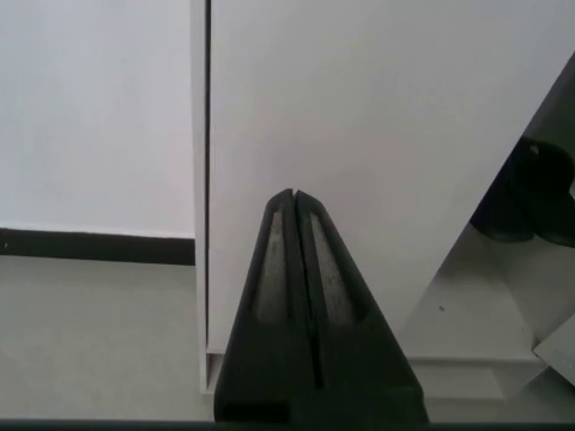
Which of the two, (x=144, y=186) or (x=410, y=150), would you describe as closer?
(x=410, y=150)

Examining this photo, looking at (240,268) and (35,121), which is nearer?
(240,268)

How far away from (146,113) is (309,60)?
1.179 feet

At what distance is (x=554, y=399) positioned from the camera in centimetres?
64.4

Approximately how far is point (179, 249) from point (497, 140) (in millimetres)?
535

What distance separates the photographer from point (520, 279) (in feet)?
1.933

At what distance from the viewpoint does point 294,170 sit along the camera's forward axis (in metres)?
0.285

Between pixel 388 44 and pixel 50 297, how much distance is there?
648 millimetres

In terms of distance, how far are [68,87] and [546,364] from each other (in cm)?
72.7

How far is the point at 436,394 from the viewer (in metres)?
0.602

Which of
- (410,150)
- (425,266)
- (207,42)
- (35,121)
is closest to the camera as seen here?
(207,42)

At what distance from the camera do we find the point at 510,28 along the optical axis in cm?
23.3

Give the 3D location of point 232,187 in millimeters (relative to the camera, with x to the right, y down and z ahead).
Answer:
(-40, -21, 288)

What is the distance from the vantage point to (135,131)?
541 mm

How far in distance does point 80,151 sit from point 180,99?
176 mm

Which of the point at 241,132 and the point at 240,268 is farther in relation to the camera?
the point at 240,268

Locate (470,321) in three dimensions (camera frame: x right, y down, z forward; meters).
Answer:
(0.254, 0.148, 0.562)

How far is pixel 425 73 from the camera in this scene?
24.7cm

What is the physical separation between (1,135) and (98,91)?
171mm

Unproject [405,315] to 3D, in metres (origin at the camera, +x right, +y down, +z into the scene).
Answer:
(0.126, 0.107, 0.428)

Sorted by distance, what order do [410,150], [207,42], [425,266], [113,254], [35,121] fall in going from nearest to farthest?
[207,42] < [410,150] < [425,266] < [35,121] < [113,254]

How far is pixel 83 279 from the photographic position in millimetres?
661

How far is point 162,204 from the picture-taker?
0.628 meters
